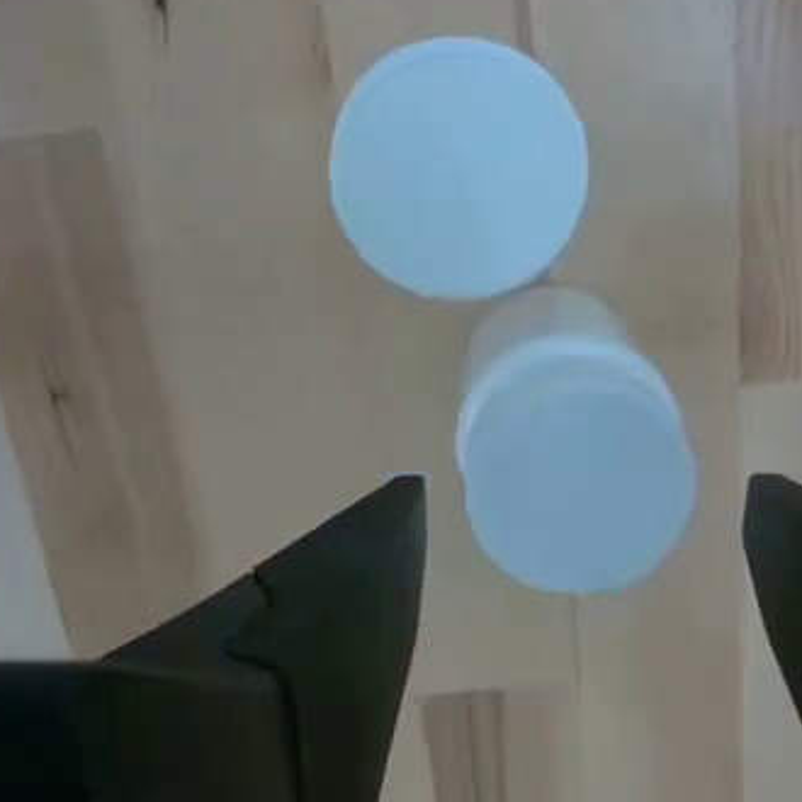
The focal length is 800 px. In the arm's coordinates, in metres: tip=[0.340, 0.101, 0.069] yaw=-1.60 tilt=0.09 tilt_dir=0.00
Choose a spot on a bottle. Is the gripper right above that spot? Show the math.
Bottle: pixel (577, 467)
Going straight down, the gripper lands at: (580, 477)
Error right in the image: about 0.000 m
Error up in the image: about 0.001 m
Image right, in the arm's axes = (cos(yaw), sin(yaw)) = (cos(-1.60), sin(-1.60)) = (-0.029, -1.000)
Image up, in the arm's axes = (-sin(yaw), cos(yaw)) = (1.000, -0.029)
Move = error right * image right + error up * image up = 0.000 * (-0.029, -1.000) + 0.001 * (1.000, -0.029) = (0.001, 0.000) m
Goal = tip + move = (0.340, 0.101) + (0.001, 0.000) = (0.341, 0.101) m
Length of the move = sqrt(0.001^2 + 0.000^2) = 0.001 m
Lined up (within 0.02 m)? 0.001 < 0.02, so yes
